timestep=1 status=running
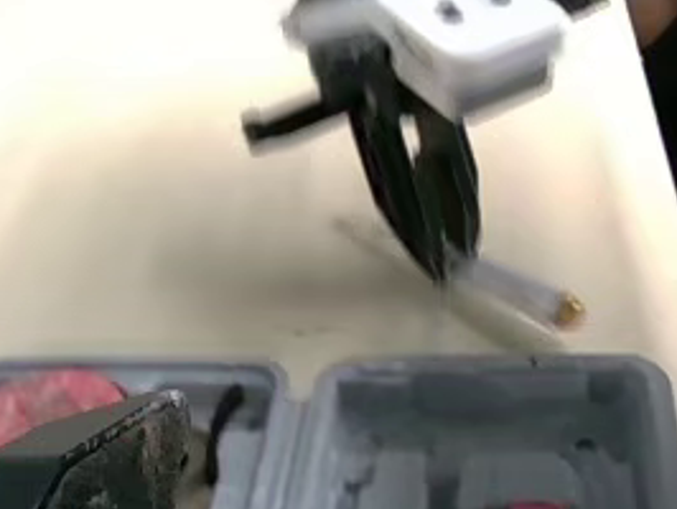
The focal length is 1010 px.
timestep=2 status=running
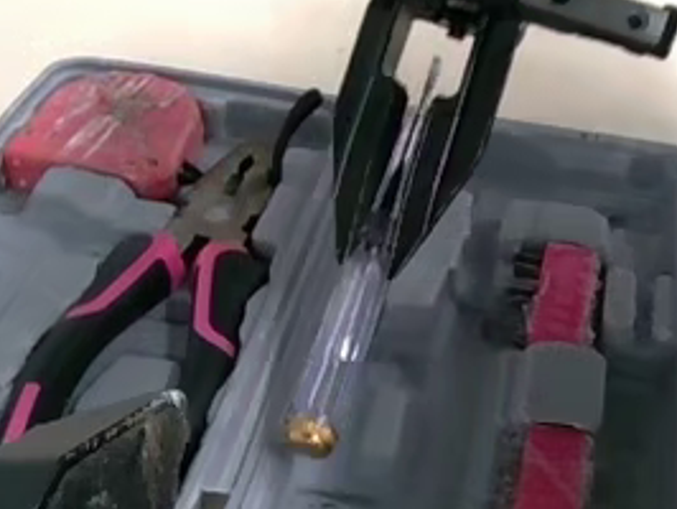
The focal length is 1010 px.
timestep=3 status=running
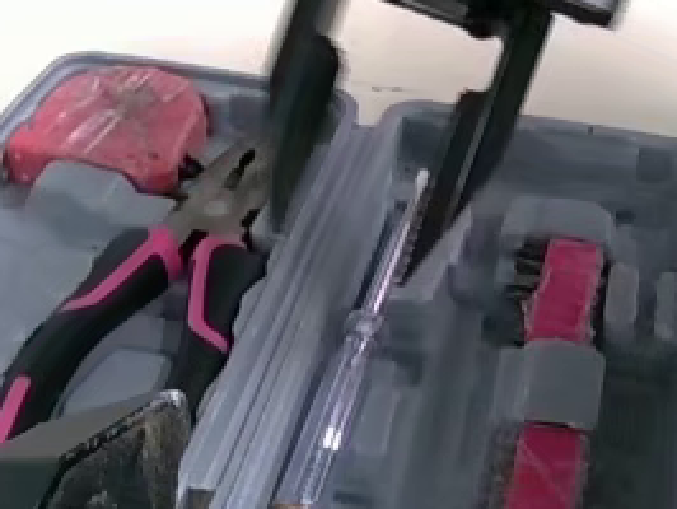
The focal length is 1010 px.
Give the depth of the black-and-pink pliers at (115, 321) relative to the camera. 28.7 cm.
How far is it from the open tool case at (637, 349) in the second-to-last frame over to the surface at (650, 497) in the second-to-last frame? 4.9 cm.
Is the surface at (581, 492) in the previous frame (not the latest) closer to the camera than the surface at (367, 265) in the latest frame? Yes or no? Yes.
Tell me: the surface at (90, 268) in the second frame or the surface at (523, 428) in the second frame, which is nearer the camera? The surface at (523, 428) in the second frame.
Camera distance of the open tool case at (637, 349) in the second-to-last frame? 28.3 cm.
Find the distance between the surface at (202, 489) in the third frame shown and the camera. 23.9 cm.
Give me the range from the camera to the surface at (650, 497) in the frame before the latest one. 24.9 cm.
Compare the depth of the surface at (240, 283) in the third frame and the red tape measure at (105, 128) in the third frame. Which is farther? The red tape measure at (105, 128) in the third frame.
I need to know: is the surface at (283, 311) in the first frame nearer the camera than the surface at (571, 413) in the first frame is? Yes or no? No.
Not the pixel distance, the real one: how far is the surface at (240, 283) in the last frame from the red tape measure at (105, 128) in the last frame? 9.0 cm.
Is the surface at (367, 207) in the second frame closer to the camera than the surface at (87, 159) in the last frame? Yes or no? Yes.
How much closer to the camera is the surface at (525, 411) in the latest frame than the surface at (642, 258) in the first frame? 14.1 cm.
